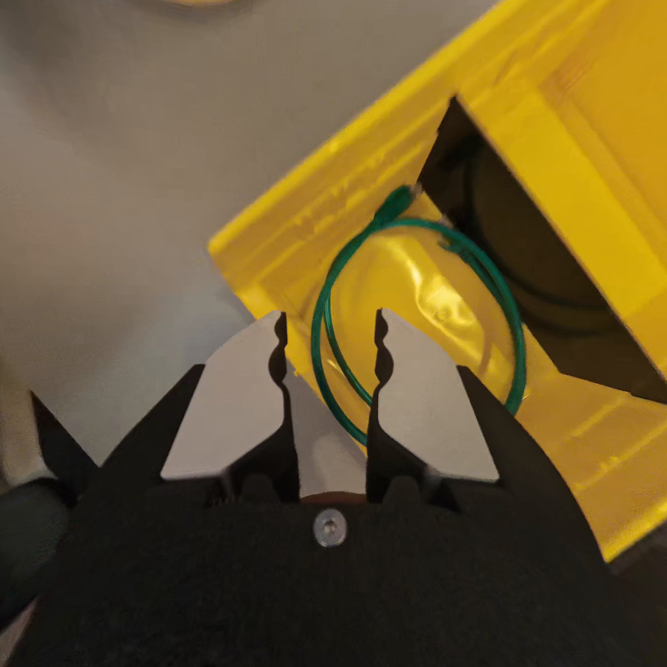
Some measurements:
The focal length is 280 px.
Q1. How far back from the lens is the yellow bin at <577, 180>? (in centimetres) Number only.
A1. 21.2

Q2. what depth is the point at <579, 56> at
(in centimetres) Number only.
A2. 18.6

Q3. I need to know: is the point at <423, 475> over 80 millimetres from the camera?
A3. Nope.

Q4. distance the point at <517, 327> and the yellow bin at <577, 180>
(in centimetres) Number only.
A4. 12.7

